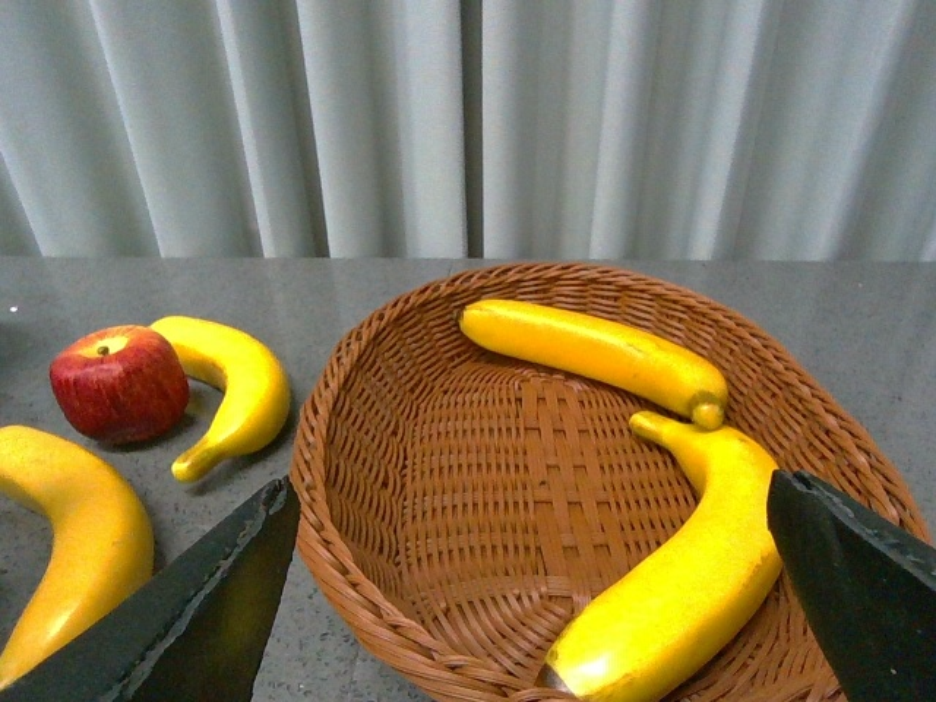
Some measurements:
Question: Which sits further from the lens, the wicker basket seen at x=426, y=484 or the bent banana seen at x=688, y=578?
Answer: wicker basket

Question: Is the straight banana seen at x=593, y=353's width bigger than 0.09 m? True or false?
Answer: false

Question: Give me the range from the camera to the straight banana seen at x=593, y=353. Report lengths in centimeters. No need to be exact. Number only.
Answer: 37

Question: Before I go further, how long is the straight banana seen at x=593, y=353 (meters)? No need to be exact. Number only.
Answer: 0.17

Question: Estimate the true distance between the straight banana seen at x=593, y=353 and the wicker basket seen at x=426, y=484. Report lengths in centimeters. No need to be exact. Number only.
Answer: 14

